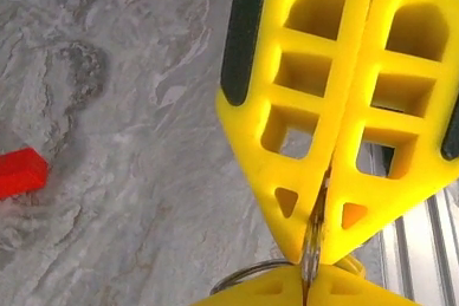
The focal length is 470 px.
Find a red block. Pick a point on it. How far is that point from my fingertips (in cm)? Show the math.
Where the fingertips would meet: at (302, 294), depth ≈ 9.3 cm
Red block: at (7, 175), depth ≈ 41.9 cm
Ahead = object depth − fingertip depth = 41.9 − 9.3 = 32.6 cm
Right of the fingertips ≈ -26.4 cm
Down from the fingertips ≈ 1.5 cm
Straight-line distance = √(ahead² + right² + down²) = √(32.6² + (-26.4)² + 1.5²) = 42.0 cm
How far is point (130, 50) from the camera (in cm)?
54.3
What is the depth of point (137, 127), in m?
0.475
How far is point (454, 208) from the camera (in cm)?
38.7
